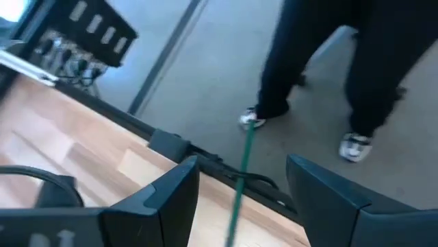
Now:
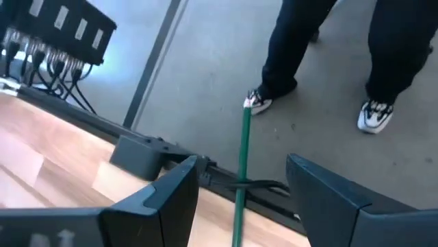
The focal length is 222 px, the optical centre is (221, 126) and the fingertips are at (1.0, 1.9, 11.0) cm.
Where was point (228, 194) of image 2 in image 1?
[230, 182]
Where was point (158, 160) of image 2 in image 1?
[185, 149]
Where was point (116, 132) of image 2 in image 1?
[143, 127]
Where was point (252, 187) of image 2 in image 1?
[249, 178]
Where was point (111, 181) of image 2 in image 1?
[135, 166]
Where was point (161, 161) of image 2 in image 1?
[186, 150]
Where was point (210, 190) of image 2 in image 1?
[215, 178]
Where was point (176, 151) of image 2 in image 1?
[195, 145]
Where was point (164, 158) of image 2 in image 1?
[189, 148]
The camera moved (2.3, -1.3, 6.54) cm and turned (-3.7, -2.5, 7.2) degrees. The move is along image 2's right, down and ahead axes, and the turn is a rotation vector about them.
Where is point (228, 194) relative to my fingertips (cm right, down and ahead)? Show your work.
In image 1: (230, 182)
Lens distortion: small
Corrected for the turn = (230, 182) rotated by (3.7, 2.5, -7.2) degrees = (246, 165)
Shift in y = 165 - 194 = -29 px
Pixels from centre = 165 - 126 = 39 px
Depth = (focal length * move down - pixels from centre * move ahead) / shift = (222 * (-1.3) - 39 * 6.54) / (-29) = (-288.6 - 255.06) / (-29) = -543.66 / (-29) = 18.7 cm
Right of the camera = (x - centre x) * depth / focal length = (228 - 221) * 18.7 / 222 = 0.6 cm
Down from the camera = (y - centre y) * depth / focal length = (194 - 126) * 18.7 / 222 = 5.7 cm
Offset = (right, down, depth) - fingertips = (0.6, 5.7, 18.7) - (1.0, 1.9, 11.0) = (-0.4, 3.8, 7.7) cm
Between the fingers? no
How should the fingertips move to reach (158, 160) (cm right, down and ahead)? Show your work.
In image 1: (185, 149)
Lens distortion: small
Corrected for the turn = (185, 149) rotated by (3.7, 2.5, -7.2) degrees = (197, 138)
Shift in x = 197 - 158 = 39 px
Pixels from centre = 197 - 221 = -24 px
Depth = (focal length * move right - pixels from centre * move ahead) / shift = (222 * 2.3 - (-24) * 6.54) / 39 = (510.6 - (-156.96)) / 39 = 667.56 / 39 = 17.1 cm
Right of the camera = (x - centre x) * depth / focal length = (158 - 221) * 17.1 / 222 = -4.9 cm
Down from the camera = (y - centre y) * depth / focal length = (160 - 126) * 17.1 / 222 = 2.6 cm
Offset = (right, down, depth) - fingertips = (-4.9, 2.6, 17.1) - (1.0, 1.9, 11.0) = (-5.9, 0.7, 6.1) cm
Between the fingers? no
